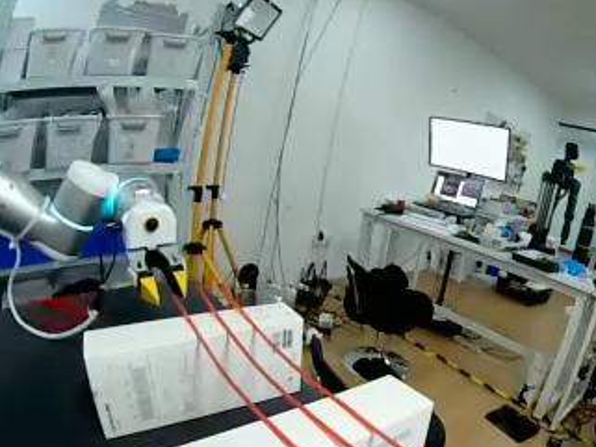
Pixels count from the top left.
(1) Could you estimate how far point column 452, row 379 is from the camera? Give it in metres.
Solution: Approximately 1.887 metres
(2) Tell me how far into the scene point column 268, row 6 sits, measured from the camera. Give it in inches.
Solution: Approximately 69.8 inches
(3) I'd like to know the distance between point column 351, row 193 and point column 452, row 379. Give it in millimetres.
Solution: Approximately 1793 millimetres
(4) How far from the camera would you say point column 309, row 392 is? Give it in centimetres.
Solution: Approximately 50.7 centimetres
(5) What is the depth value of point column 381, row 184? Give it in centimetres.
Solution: Approximately 340.7 centimetres
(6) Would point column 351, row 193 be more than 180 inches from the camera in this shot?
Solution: No
